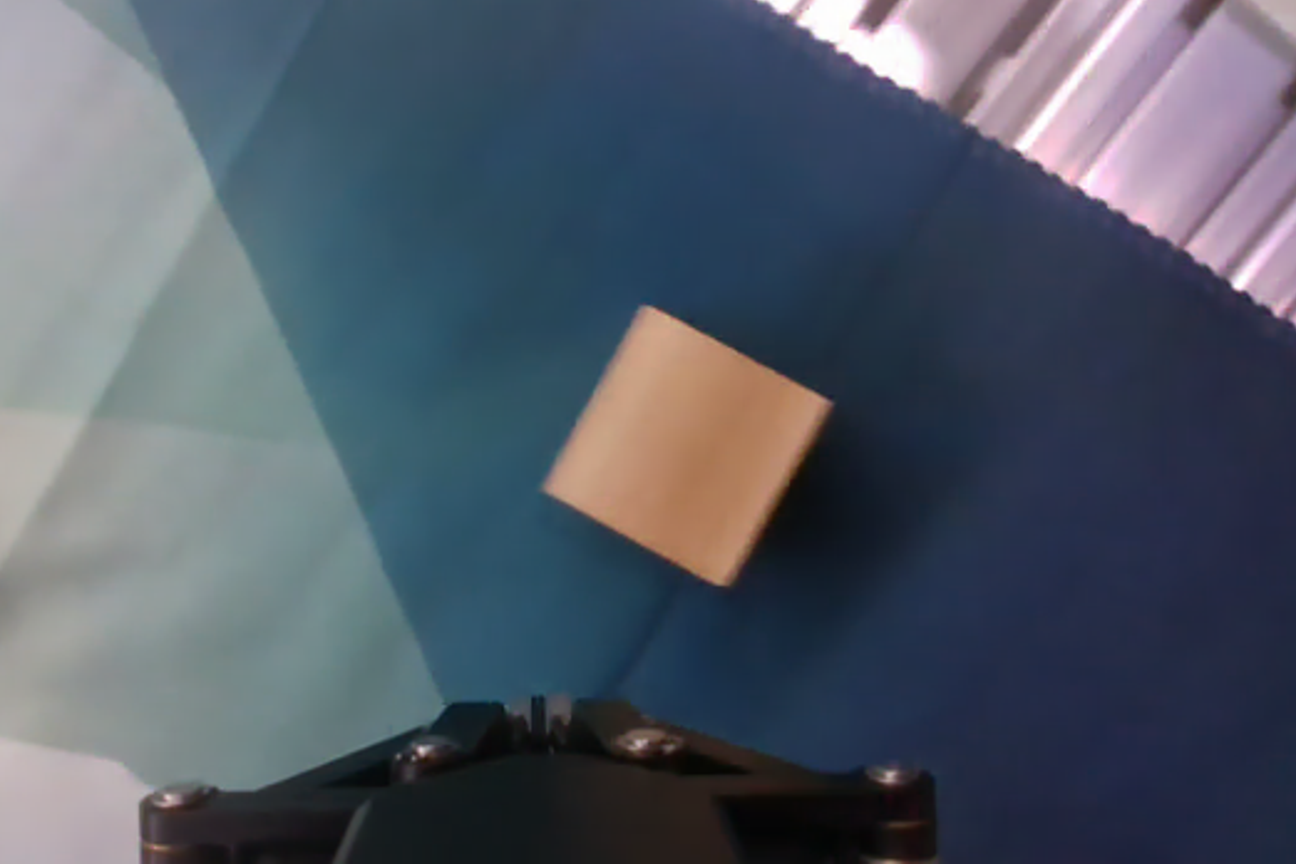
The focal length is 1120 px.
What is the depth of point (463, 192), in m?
0.383
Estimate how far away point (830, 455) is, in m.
0.375
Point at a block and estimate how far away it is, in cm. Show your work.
Position in the image: (696, 428)
Endpoints: (636, 539), (739, 352)
Size in pixels = √((739 - 636)² + (539 - 352)²) = 213 px
Physical size ≈ 6.1 cm
Distance = focal length · physical size / size in pixels = 1120 · 6.1 / 213 = 32.1 cm
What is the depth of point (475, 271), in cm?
38.4
